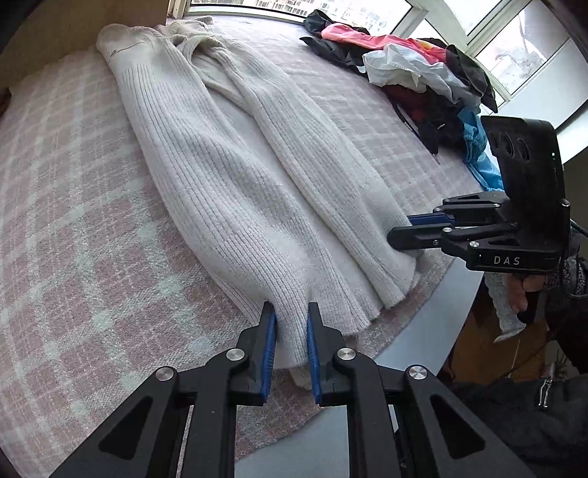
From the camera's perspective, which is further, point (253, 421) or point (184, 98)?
point (184, 98)

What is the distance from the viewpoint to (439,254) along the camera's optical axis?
0.217 metres

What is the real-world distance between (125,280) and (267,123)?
15.7 centimetres

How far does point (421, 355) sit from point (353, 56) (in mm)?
505

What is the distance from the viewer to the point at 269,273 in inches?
4.55

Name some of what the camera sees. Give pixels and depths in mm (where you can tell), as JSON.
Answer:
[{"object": "pink checked bedspread", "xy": [67, 218]}, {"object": "long white ribbed knit sweater", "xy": [227, 161], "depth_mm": 139}]

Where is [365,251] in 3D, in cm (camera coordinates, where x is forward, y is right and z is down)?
(16.7, 5.2, 0.9)

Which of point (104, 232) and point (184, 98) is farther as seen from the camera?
point (184, 98)

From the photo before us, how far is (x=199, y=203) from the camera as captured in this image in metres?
0.123

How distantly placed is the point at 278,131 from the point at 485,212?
0.193m

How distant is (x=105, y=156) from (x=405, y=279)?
0.249 metres

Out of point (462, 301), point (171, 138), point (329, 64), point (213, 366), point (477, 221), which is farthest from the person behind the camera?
point (329, 64)

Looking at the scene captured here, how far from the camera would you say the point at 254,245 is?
0.396 ft

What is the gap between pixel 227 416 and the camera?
0.047 metres

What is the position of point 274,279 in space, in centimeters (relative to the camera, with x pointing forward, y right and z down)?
(11.5, -0.9, 2.0)

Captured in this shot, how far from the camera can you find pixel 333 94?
0.270 metres

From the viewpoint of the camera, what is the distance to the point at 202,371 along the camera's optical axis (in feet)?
0.207

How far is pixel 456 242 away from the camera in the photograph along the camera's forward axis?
0.155m
